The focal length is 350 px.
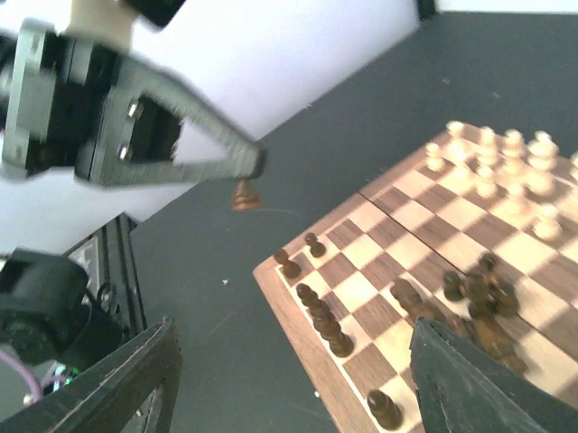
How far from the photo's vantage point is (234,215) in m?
0.500

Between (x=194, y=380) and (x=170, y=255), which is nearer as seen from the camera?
(x=194, y=380)

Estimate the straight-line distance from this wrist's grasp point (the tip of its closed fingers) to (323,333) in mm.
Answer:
161

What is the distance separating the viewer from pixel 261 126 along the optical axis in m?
0.698

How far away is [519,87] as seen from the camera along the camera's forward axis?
1.404 ft

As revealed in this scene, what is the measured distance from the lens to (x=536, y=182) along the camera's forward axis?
28.9cm

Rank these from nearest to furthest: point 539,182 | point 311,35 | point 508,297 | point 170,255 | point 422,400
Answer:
point 422,400
point 508,297
point 539,182
point 170,255
point 311,35

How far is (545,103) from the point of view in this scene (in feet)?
1.285

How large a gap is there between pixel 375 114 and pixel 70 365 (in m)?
0.495

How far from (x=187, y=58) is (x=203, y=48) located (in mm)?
32

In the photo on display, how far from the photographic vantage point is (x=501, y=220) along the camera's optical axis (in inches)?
11.43

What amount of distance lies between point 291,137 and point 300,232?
22.0 centimetres

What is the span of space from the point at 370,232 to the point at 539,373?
169 mm

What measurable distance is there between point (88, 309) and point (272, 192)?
26.3cm

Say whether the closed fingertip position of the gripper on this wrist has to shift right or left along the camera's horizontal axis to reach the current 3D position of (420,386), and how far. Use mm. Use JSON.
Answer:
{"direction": "right", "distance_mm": 31}

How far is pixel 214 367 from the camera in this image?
341mm

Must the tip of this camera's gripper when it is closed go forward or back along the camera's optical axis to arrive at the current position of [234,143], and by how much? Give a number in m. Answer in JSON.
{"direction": "forward", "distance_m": 0.080}

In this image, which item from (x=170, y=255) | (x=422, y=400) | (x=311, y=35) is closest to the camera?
(x=422, y=400)

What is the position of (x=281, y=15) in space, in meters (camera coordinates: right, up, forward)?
(-0.007, 0.356, 0.618)

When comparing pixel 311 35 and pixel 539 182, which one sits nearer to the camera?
pixel 539 182

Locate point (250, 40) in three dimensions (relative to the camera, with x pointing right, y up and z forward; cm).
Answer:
(-6.1, 31.0, 61.4)

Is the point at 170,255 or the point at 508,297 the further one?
the point at 170,255

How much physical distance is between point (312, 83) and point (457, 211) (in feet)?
1.570

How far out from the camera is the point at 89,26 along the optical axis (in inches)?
6.58

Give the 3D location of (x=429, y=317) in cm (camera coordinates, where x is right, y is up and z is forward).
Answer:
(10.1, -7.1, 24.7)

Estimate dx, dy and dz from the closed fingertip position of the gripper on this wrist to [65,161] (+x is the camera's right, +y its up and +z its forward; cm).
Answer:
(-10.8, 6.0, 7.2)

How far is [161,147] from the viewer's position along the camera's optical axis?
0.646 feet
